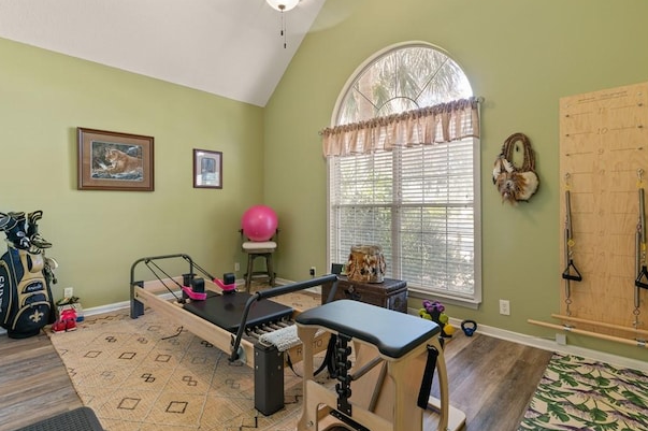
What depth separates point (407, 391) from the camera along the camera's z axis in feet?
5.49

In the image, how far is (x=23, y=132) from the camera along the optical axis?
3344 millimetres

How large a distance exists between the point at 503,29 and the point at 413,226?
200cm

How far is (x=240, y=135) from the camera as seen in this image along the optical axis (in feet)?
16.9

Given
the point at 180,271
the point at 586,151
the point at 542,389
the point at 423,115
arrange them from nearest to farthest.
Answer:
the point at 542,389 < the point at 586,151 < the point at 423,115 < the point at 180,271

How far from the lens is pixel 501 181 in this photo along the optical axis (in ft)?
9.54

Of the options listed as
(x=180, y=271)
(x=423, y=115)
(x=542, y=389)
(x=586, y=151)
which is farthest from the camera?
(x=180, y=271)

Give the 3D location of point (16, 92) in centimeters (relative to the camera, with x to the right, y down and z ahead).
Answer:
(-302, -121, 331)

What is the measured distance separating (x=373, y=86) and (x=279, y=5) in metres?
1.35

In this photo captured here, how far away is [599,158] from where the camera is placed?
2.54 meters

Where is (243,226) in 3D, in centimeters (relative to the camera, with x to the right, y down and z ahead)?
(-111, 15, 460)

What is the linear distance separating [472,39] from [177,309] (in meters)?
3.62

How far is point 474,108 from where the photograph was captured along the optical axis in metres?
3.08

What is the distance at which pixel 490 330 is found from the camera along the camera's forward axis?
3064mm

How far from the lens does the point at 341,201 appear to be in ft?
14.3

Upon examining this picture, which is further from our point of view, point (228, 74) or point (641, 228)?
point (228, 74)

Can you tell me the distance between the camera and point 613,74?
248cm

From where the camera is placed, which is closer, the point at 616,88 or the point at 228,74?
the point at 616,88

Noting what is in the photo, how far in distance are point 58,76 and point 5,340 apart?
2.66 metres

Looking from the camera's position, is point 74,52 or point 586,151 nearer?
point 586,151

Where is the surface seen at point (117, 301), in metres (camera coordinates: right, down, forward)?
(-2.46, 1.03, 3.99)

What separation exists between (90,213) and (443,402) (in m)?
3.97

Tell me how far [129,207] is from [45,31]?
6.31ft
